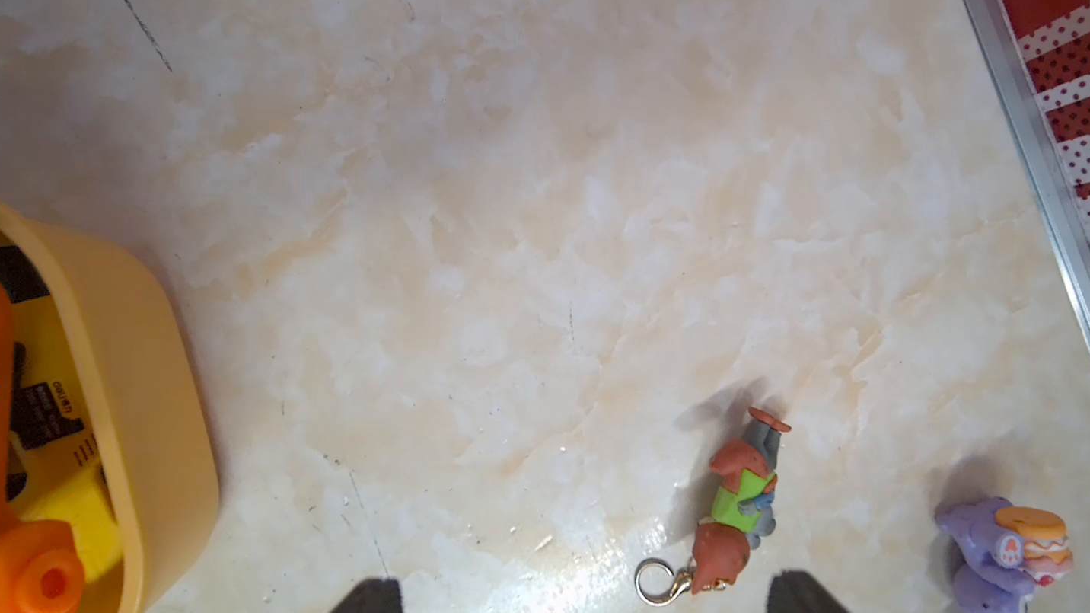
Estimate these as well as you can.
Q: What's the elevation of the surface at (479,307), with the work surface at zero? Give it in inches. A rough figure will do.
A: 0 inches
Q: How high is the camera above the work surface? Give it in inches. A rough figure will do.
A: 10 inches
